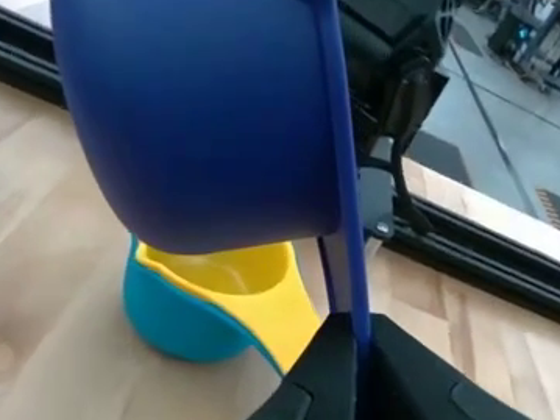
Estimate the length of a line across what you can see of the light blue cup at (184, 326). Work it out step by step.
Real size ≈ 6.4 cm
Endpoints: (123, 278), (225, 358)
Size in the image = √((225 - 123)² + (358 - 278)²) = 130 px
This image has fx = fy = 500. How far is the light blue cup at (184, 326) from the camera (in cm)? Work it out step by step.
Depth = focal length · real size / size in the image = 500 · 6.4 / 130 = 24.6 cm
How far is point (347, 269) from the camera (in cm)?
9.9
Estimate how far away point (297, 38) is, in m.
0.086
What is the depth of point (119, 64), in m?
0.087
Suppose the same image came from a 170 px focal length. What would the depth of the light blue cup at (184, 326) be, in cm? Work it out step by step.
Depth = focal length · real size / size in the image = 170 · 6.4 / 130 = 8.4 cm
